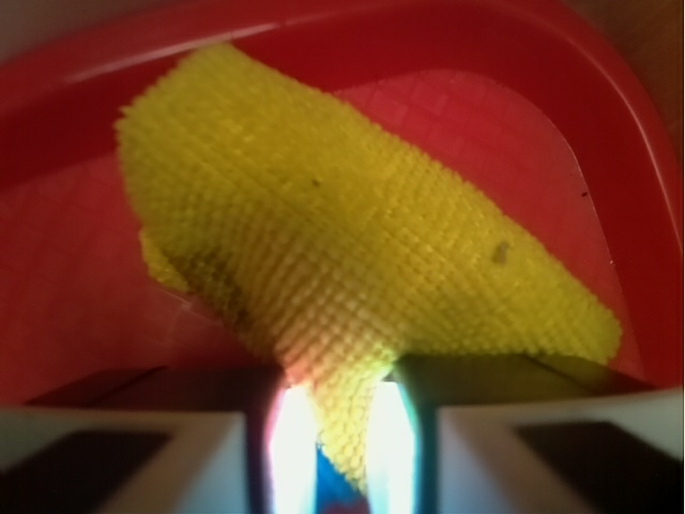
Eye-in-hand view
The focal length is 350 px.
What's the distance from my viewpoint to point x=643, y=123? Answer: 8.7cm
